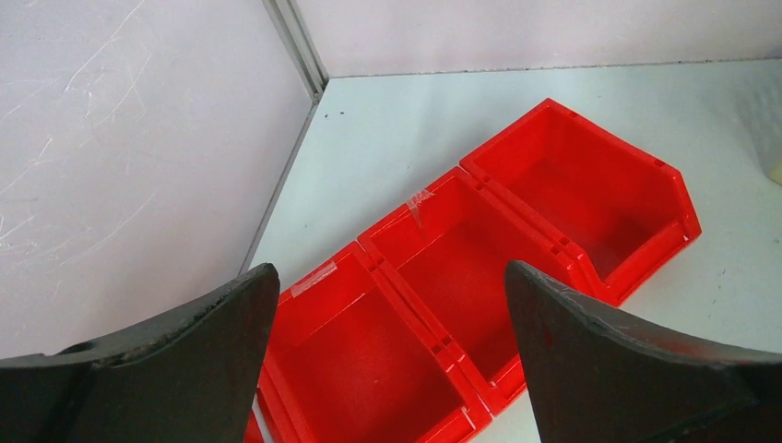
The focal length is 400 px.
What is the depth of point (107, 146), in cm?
34.7
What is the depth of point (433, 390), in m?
0.34
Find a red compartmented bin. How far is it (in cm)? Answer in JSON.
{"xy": [596, 193], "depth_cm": 40.3}
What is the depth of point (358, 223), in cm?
46.7
